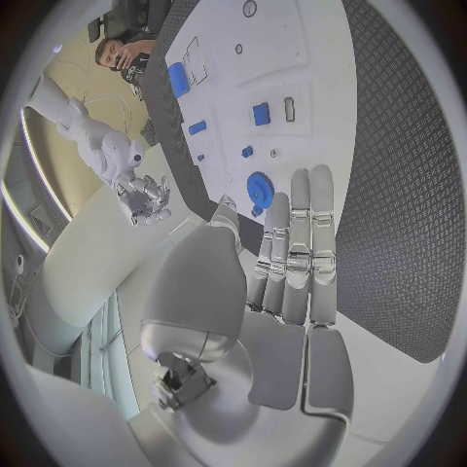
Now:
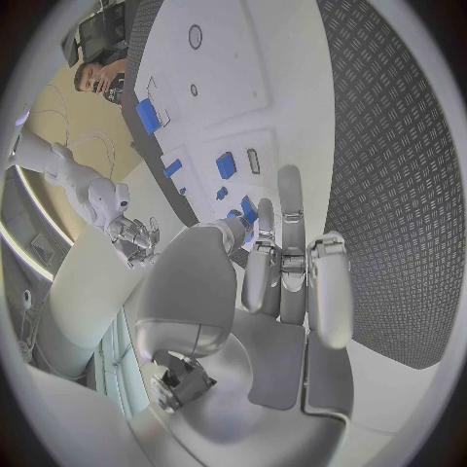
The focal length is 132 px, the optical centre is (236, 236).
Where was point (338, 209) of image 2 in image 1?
[361, 157]
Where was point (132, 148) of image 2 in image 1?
[142, 135]
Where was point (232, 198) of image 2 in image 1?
[257, 157]
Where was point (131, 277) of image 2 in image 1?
[128, 263]
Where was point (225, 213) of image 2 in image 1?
[245, 178]
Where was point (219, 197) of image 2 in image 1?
[244, 154]
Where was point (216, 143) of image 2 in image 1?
[252, 96]
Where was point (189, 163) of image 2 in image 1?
[214, 125]
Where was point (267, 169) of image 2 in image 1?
[301, 116]
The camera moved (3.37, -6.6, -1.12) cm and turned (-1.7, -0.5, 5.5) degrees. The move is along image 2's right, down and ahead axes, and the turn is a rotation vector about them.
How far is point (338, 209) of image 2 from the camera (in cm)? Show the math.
Match in image 1: (361, 157)
Lens distortion: too large to triangulate
Depth ≈ 10.6 cm
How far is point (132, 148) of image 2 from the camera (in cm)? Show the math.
Match in image 1: (142, 135)
Lens distortion: too large to triangulate
Depth ≈ 198.6 cm
